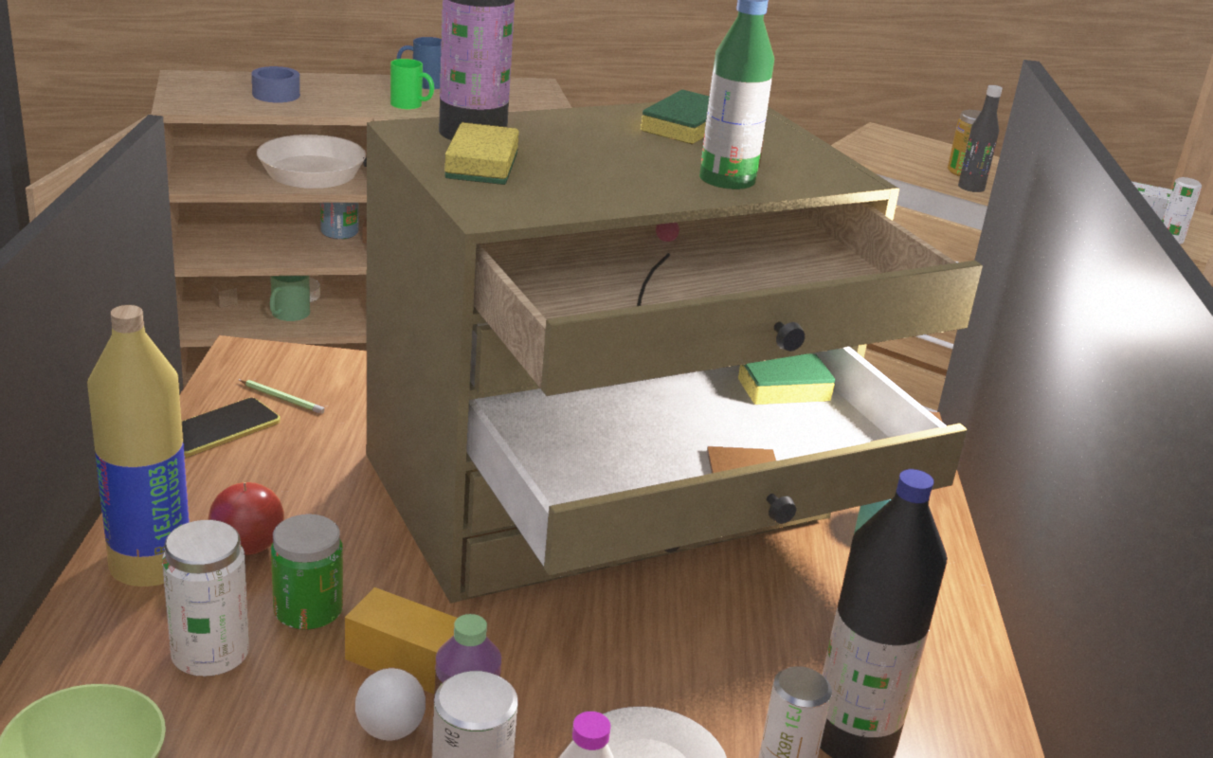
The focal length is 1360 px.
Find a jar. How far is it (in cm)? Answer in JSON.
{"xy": [206, 598], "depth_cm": 130.5}
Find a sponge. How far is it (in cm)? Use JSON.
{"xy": [787, 380], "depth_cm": 155.0}
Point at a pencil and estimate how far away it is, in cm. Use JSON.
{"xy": [283, 396], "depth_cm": 182.0}
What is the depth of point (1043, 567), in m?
1.43
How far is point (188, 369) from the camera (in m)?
3.30
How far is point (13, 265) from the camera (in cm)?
142.1
